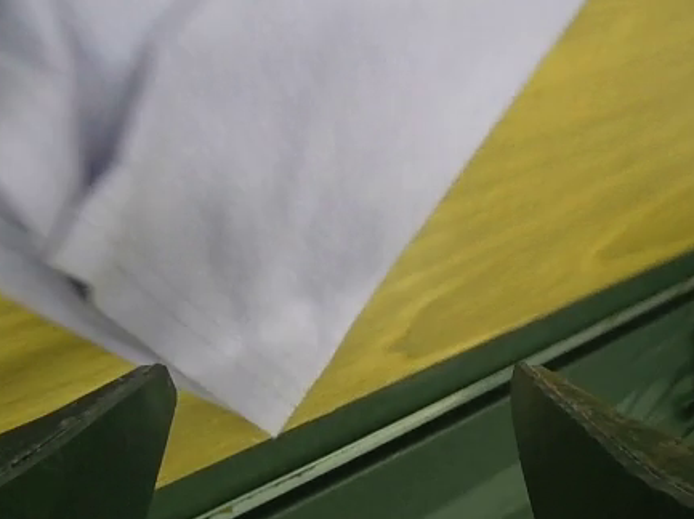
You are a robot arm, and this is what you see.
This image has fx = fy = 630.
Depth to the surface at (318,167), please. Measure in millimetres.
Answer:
roughly 213 millimetres
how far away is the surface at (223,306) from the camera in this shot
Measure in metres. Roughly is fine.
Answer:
roughly 0.21 metres
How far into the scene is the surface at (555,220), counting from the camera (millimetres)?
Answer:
roughly 269 millimetres
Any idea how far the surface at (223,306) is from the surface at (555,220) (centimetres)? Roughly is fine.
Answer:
roughly 15 centimetres
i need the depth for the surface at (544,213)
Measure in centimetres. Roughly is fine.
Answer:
roughly 27 centimetres
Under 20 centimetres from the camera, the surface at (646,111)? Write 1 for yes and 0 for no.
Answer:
0
